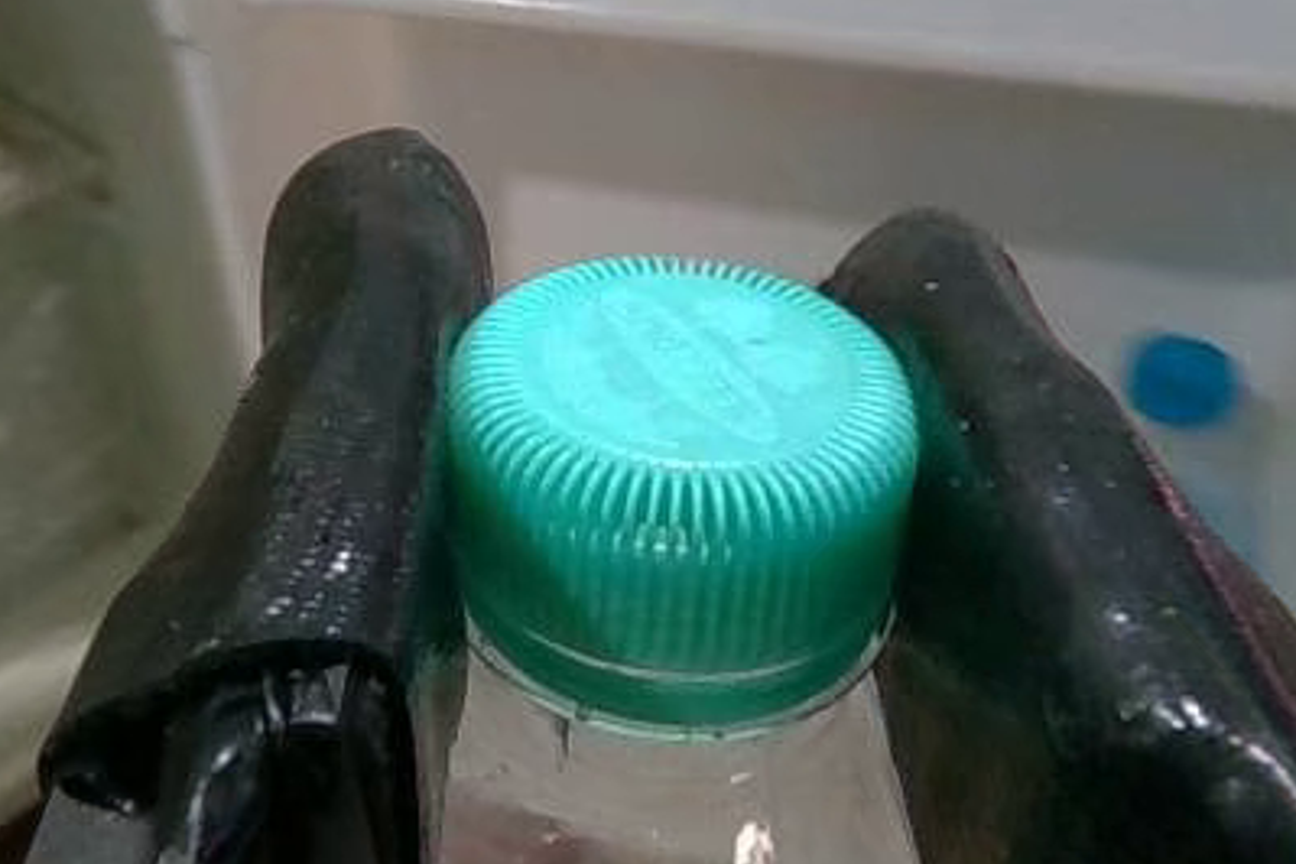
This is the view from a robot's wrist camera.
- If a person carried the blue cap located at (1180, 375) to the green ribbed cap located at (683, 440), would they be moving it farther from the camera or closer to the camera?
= closer
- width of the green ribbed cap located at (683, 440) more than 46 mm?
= no
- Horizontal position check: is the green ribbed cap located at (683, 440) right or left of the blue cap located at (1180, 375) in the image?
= left
